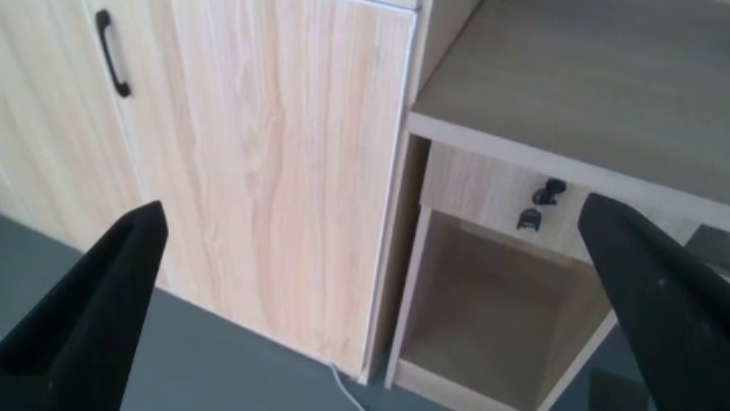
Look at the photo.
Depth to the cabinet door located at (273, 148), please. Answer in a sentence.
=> It's roughly 721 mm from the lens.
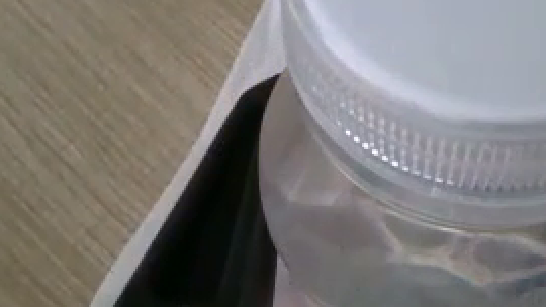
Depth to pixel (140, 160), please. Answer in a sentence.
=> It's roughly 264 mm from the lens.
